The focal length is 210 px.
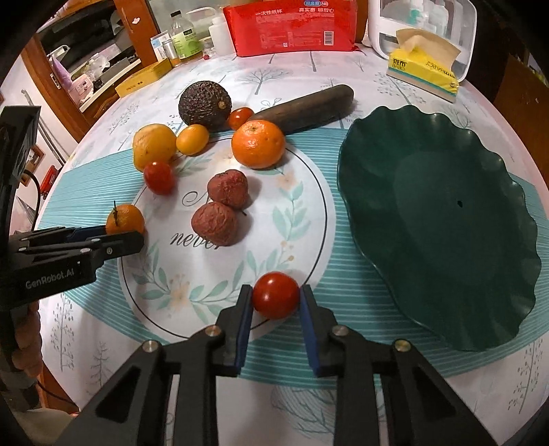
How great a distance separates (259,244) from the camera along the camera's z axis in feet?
0.485

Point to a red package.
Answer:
(292,27)

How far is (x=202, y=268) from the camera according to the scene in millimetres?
145

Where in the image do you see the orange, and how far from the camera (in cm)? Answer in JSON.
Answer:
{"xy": [125, 218], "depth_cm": 14.2}

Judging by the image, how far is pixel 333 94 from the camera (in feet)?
0.579

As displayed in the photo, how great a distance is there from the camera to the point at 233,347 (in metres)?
0.070

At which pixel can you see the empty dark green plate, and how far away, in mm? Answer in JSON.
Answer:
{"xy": [446, 223], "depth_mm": 126}

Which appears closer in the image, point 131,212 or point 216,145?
point 131,212

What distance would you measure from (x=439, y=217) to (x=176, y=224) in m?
0.218

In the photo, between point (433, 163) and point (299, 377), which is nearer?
point (299, 377)

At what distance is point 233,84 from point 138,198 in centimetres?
24.1

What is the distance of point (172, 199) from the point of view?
0.179 meters

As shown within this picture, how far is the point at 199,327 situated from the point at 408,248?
0.151 metres

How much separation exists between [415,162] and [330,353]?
18.1 centimetres

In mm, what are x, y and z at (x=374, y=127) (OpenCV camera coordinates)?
(91, -100, 158)

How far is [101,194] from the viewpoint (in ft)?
0.688

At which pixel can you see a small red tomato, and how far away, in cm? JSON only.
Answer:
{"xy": [275, 298], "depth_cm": 10.7}

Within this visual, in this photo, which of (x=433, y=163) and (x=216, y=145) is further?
(x=216, y=145)

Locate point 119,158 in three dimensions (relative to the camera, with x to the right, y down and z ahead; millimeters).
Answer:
(-237, -117, 238)

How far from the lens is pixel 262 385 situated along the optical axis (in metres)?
0.106

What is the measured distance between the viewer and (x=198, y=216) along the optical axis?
13.4cm
